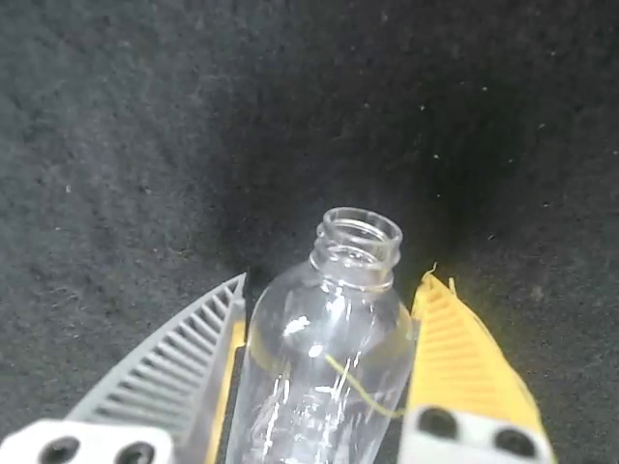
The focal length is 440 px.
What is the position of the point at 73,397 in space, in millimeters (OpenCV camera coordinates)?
(-71, 54, 139)

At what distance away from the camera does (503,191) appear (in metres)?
0.117

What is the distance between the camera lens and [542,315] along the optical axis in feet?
0.447

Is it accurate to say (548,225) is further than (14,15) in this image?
Yes

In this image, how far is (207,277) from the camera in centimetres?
12.2

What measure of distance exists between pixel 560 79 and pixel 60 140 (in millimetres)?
119

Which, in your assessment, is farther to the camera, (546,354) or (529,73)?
(546,354)

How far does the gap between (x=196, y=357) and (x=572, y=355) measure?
12.2 cm

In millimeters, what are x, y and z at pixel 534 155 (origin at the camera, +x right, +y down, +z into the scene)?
(60, -18, 113)

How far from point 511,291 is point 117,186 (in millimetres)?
114

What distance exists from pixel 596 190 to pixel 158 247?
0.118 m

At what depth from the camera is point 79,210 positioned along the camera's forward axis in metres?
0.112

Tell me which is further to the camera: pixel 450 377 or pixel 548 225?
pixel 548 225

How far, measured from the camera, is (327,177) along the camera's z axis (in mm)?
112

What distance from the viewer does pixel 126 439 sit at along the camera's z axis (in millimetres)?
71

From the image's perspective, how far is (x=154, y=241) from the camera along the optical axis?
11.7cm

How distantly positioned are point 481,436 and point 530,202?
0.068 m

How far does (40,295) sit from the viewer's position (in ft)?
0.402

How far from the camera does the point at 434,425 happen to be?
3.04 inches

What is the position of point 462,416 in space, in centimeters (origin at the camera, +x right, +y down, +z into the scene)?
(2.9, 3.4, 7.9)

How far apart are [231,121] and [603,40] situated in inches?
3.48
